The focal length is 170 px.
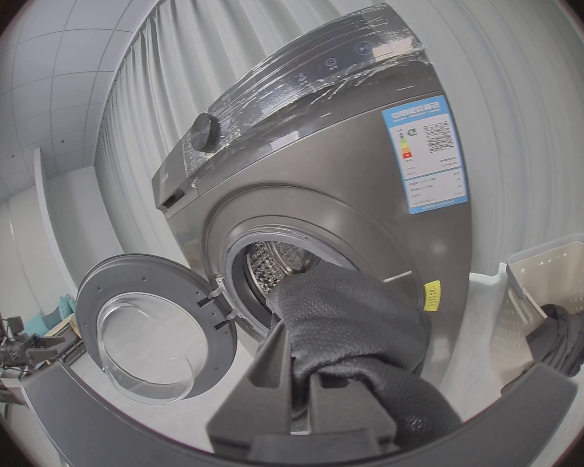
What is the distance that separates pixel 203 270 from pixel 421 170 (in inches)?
19.30

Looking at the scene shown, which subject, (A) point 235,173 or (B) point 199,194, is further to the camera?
(B) point 199,194

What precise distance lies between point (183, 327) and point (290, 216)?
39.6 centimetres

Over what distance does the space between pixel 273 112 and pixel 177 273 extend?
388 millimetres

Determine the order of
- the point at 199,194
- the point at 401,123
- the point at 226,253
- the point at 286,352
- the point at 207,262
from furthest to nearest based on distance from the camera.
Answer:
1. the point at 207,262
2. the point at 226,253
3. the point at 199,194
4. the point at 401,123
5. the point at 286,352

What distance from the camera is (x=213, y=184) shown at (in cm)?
27.4

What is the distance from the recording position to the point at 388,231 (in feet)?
0.62

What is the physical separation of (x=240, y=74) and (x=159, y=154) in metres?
0.91

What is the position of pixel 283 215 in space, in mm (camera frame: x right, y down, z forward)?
(-12, -26, 255)

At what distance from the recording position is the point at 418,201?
0.518 ft

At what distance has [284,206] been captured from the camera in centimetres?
24.6

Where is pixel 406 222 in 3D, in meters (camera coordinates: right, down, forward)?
(0.128, -0.011, 0.173)

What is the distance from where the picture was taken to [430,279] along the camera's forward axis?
0.599ft

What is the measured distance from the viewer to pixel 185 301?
36.7cm

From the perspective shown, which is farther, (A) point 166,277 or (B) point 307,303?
(A) point 166,277

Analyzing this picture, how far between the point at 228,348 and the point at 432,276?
19.73 inches

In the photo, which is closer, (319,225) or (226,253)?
(319,225)

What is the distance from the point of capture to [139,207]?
162.7cm

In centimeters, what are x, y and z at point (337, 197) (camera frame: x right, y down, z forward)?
(5.4, -4.3, 19.8)

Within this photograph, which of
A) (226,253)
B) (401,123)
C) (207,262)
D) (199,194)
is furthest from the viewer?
(207,262)

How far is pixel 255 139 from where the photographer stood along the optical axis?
0.20 meters

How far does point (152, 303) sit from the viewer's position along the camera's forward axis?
33.4cm

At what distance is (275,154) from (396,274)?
0.731 feet
